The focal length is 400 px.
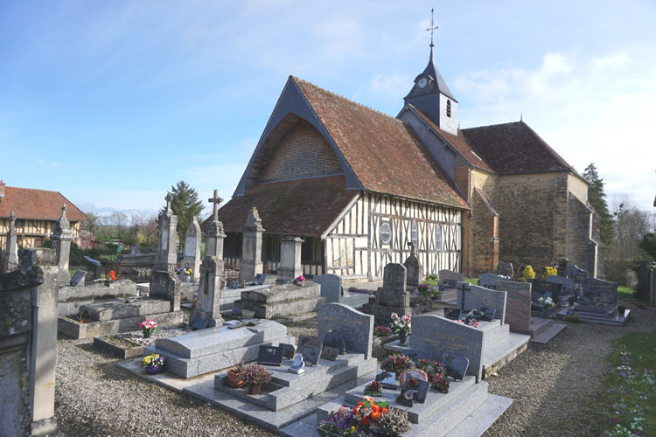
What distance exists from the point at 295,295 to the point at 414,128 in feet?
64.2

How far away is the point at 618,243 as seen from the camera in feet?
123

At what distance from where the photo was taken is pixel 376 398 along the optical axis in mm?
5250

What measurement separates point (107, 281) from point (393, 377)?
1033 centimetres

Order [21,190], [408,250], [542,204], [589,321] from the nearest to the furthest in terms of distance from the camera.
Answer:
[589,321], [408,250], [542,204], [21,190]

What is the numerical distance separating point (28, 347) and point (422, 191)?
19450 millimetres

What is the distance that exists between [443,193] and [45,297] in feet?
70.9

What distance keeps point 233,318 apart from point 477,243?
18532 mm

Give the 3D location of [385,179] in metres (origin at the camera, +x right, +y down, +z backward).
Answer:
(2.81, -1.91, -19.72)

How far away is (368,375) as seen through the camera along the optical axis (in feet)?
23.5

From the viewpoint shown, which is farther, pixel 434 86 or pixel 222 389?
pixel 434 86

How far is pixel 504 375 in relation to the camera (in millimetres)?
7535

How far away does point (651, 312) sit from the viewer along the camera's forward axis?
48.1 ft

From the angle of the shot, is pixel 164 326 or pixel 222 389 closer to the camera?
pixel 222 389

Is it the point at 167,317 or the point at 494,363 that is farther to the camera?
the point at 167,317

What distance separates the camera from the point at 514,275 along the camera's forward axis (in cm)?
2664

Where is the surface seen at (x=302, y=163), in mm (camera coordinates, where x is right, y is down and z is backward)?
(-1433, -3085, -22359)

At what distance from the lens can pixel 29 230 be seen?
1251 inches

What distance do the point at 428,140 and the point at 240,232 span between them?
14.4 m

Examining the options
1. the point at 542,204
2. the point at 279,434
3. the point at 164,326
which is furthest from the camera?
the point at 542,204

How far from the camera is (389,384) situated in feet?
18.4

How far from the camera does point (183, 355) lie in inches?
265

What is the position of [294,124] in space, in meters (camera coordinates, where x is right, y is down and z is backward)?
(-1.92, -5.35, -22.89)
